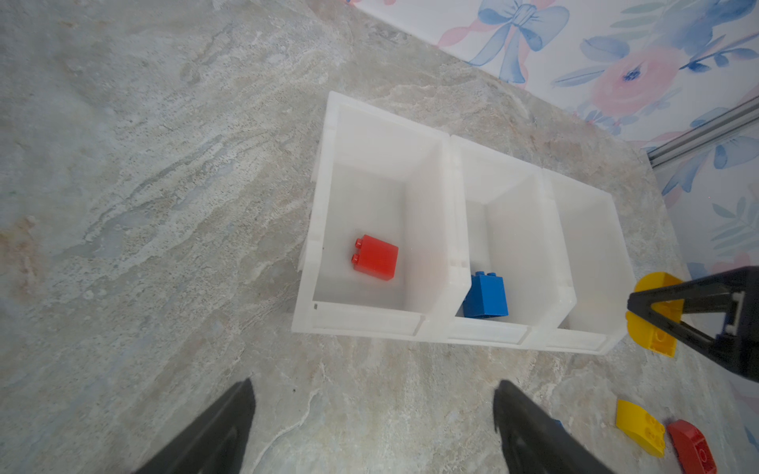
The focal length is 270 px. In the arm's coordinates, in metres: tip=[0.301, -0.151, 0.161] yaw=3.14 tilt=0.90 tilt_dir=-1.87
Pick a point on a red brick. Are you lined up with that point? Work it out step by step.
Red brick: at (376, 258)
Spot straight below the gripper: (308, 374)
Offset right in the picture ≈ 0.054 m
Offset up in the picture ≈ 0.096 m
Picture right, in the arm's axes = (cos(yaw), sin(yaw)) = (cos(3.14), sin(3.14)) = (-1.000, 0.002)
Picture up, in the arm's axes = (-sin(yaw), cos(yaw)) = (-0.002, -1.000)
Move = offset right × picture right + offset up × picture up = 0.054 × (-1.000, 0.002) + 0.096 × (-0.002, -1.000) = (-0.054, -0.096) m
New position = tip + move = (0.301, -0.151) + (-0.054, -0.096) = (0.247, -0.247) m
Distance to move = √((-0.054)² + (-0.096)²) = 0.110 m
Lined up (within 0.02 m)? 0.110 ≥ 0.02, so no
